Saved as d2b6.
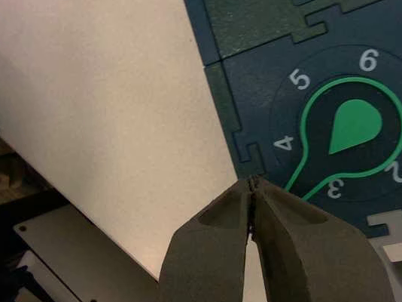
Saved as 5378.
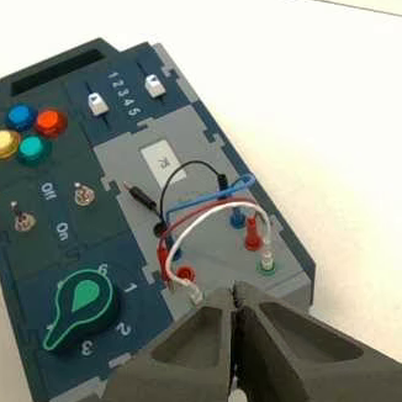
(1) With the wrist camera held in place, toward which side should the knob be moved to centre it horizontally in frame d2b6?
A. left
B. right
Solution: A.
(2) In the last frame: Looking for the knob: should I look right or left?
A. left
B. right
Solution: A.
